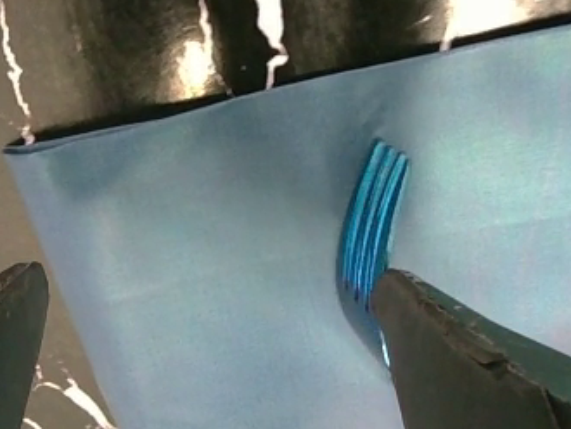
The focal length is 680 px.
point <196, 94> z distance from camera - 0.160 meters
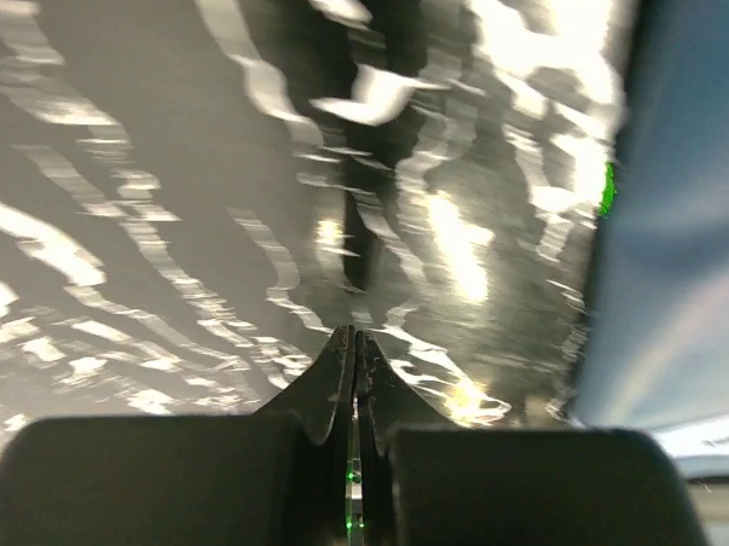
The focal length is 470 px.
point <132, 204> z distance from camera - 0.122 meters
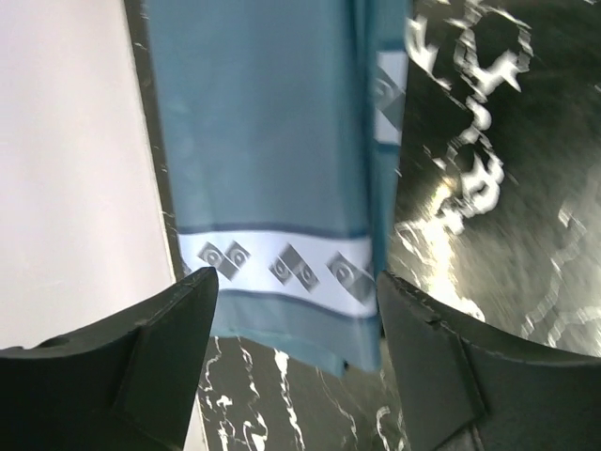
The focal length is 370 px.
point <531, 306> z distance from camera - 0.184 meters
